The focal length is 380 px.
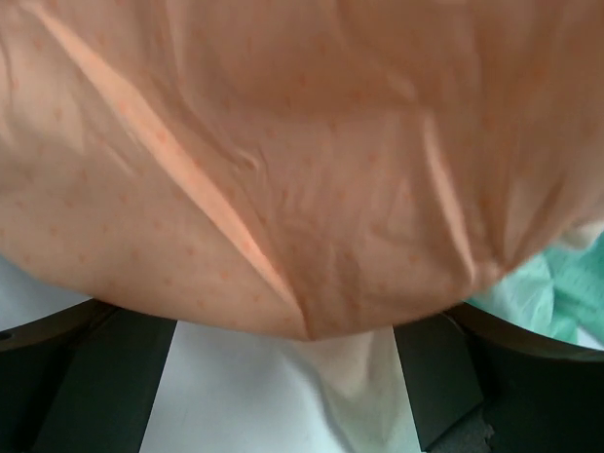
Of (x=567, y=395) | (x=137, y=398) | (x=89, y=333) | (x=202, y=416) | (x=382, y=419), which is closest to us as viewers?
(x=567, y=395)

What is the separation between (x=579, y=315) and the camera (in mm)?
249

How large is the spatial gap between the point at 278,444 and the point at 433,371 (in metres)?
0.130

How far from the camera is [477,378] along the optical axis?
7.5 centimetres

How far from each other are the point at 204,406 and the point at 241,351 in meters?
0.031

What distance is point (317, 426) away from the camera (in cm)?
20.3

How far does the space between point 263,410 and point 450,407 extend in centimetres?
12.9

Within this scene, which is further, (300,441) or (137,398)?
(300,441)

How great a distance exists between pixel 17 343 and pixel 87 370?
17 millimetres

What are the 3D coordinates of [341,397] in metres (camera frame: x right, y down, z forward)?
(0.022, 0.095, 0.209)

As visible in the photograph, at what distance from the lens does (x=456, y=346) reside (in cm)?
8.5

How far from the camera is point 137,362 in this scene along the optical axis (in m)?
0.108

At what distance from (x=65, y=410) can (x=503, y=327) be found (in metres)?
0.095

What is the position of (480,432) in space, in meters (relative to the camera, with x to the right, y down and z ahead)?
(0.035, 0.041, 0.074)

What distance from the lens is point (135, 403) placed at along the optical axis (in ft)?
0.350

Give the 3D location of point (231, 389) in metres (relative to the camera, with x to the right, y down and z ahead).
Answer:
(-0.035, 0.081, 0.188)

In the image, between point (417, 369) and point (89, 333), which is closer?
point (89, 333)

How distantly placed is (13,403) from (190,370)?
12.7cm

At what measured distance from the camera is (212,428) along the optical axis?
18.3cm

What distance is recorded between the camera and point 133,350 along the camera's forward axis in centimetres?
10.5

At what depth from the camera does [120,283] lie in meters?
0.099

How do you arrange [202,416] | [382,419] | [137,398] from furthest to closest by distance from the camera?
1. [382,419]
2. [202,416]
3. [137,398]

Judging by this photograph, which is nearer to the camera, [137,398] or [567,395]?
[567,395]
